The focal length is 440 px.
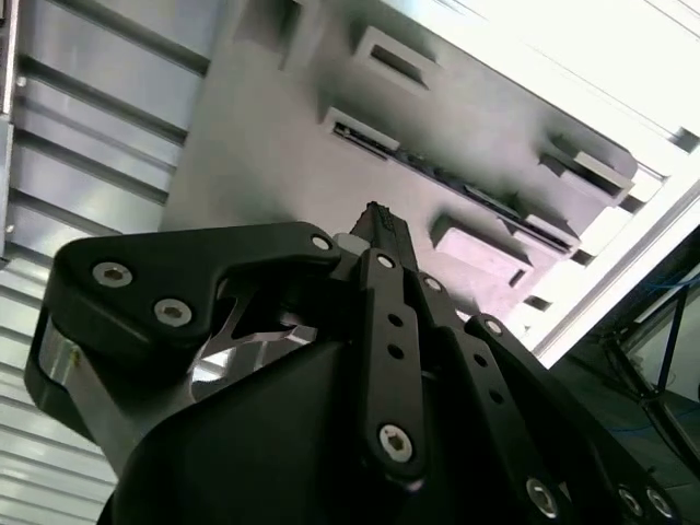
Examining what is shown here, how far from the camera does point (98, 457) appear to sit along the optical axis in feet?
1.280

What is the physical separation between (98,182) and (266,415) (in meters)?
0.230

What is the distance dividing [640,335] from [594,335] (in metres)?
0.117

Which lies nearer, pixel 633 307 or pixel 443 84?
pixel 443 84

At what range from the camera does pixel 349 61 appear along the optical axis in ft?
0.662

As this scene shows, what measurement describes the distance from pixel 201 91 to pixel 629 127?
216 mm

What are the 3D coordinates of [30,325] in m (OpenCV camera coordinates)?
(-0.227, 0.047, 0.305)

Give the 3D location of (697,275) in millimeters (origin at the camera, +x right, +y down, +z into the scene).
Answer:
(841, 39, 1034)

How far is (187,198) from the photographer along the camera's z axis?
0.244 metres

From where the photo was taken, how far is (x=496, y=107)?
0.691ft

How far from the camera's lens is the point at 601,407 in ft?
4.998

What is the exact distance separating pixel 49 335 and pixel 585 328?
30.0 cm

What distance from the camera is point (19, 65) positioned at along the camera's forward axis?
21.2 centimetres

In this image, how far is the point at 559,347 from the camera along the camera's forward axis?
298mm

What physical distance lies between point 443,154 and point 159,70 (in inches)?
5.85

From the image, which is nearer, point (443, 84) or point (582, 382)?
point (443, 84)

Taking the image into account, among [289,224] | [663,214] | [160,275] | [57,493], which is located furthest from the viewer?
[57,493]

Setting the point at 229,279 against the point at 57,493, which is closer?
the point at 229,279

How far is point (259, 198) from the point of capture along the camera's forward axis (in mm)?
241

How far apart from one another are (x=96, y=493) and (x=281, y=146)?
41.8 centimetres

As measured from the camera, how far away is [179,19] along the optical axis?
7.89 inches

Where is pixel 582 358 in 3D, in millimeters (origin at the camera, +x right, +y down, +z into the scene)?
(680, 289, 1251)

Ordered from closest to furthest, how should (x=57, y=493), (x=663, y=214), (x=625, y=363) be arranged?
1. (x=663, y=214)
2. (x=57, y=493)
3. (x=625, y=363)
